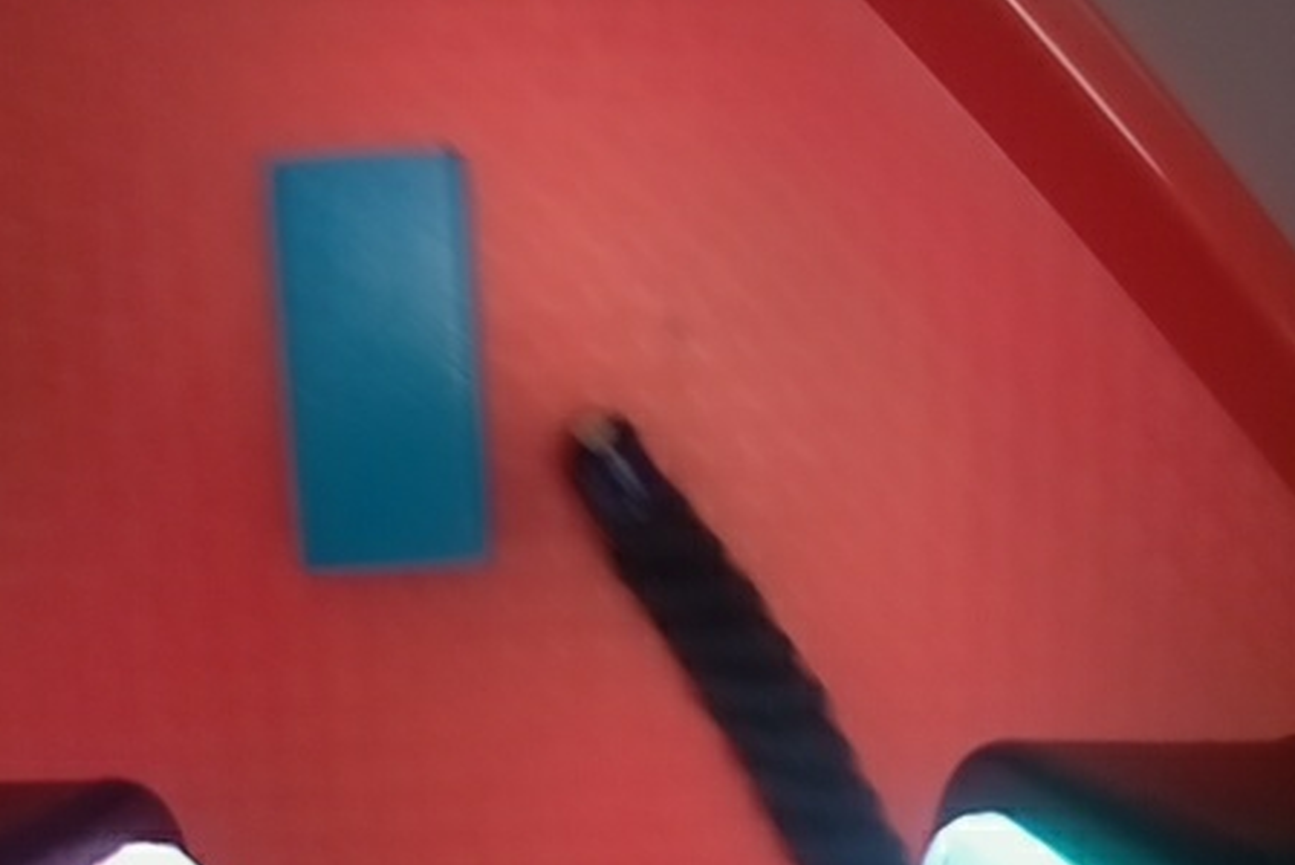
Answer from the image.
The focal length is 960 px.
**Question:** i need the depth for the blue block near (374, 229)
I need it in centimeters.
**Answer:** Close to 17.0 cm.

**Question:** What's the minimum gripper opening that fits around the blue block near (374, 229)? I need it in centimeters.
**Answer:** I'd estimate 3.5 cm.

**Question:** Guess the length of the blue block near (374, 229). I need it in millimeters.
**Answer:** 74 mm, roughly.

